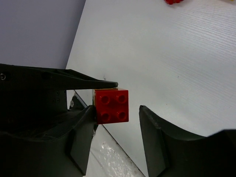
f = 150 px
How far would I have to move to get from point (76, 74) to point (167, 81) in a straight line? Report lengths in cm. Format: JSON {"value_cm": 22.4}
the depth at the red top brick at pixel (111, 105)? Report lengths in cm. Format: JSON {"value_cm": 13.6}
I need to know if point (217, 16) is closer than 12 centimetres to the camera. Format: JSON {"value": false}
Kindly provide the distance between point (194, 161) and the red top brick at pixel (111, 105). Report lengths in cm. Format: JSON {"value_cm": 9.5}
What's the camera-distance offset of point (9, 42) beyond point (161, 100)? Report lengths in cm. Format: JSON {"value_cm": 20.4}
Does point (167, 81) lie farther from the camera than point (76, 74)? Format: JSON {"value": true}
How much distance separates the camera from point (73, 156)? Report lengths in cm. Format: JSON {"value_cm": 8.1}
